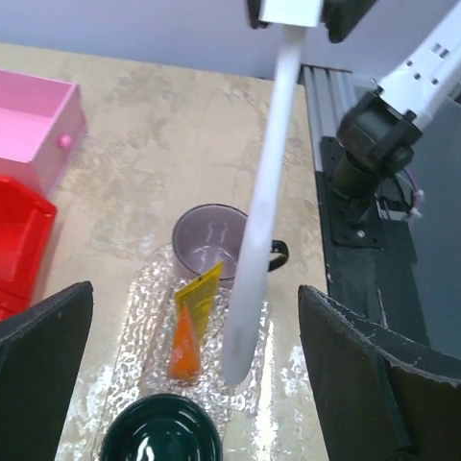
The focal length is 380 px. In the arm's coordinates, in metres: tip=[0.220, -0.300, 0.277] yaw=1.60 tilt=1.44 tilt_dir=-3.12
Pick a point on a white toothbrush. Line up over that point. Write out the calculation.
White toothbrush: at (241, 330)
Spot straight below the gripper: (185, 409)
Offset right in the image: about 0.018 m
Offset up in the image: about -0.016 m, ignoring height (the point only appears above the landing spot because of the viewpoint)
Image right, in the arm's axes = (cos(yaw), sin(yaw)) = (cos(1.60), sin(1.60)) = (-0.029, 1.000)
Image up, in the arm's axes = (-sin(yaw), cos(yaw)) = (-1.000, -0.029)
Move = offset right * image right + offset up * image up = 0.018 * (-0.029, 1.000) + (-0.016) * (-1.000, -0.029) = (0.015, 0.018) m
New position = tip + move = (0.220, -0.300) + (0.015, 0.018) = (0.235, -0.282) m
Distance to move = sqrt(0.015^2 + 0.018^2) = 0.023 m
Lined up before the move (within 0.02 m)? 0.023 >= 0.02, so no
